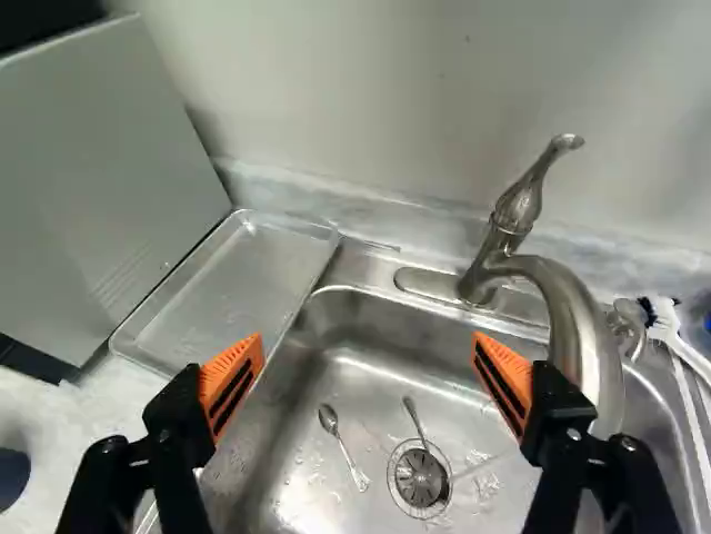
Question: To crop the spoon @ (327, 414) out of this picture while leaving the faucet @ (583, 345) in, which edge, left or right, should the crop come from?
Answer: left

Question: For a time-of-flight sensor at the lens, would the drain @ (418, 472) or the faucet @ (583, 345) return its echo later? Answer the faucet @ (583, 345) or the drain @ (418, 472).
Answer: the drain

Question: Quick one: tapping the faucet @ (583, 345) to move it farther from the spoon @ (327, 414). right or left side, as seen in the image?
Answer: left

Question: Treating the picture as a map oriented with north at the top, which is further south: the faucet @ (583, 345) or the drain @ (418, 472)?
Answer: the drain

Question: Pulled directly away from the camera, would the faucet @ (583, 345) lead the way ahead of the spoon @ (327, 414)?
Answer: no

Question: If only the right half of the picture were kept, would the metal tray @ (242, 284) be cropped out?
Answer: yes

